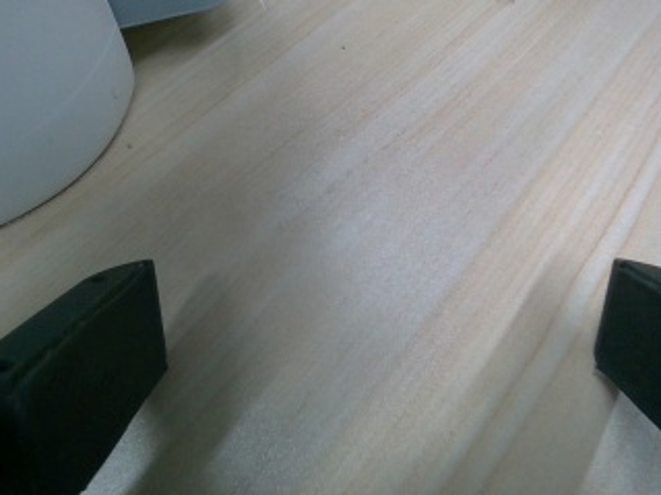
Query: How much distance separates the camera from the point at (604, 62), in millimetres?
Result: Around 139 millimetres
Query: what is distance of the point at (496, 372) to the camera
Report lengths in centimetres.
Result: Around 10 centimetres
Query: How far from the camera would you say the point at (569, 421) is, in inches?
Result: Around 4 inches
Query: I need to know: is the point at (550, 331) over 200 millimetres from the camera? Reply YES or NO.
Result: NO
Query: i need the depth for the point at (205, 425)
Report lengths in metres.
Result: Around 0.09 metres
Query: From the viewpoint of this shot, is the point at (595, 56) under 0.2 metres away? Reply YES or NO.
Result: YES
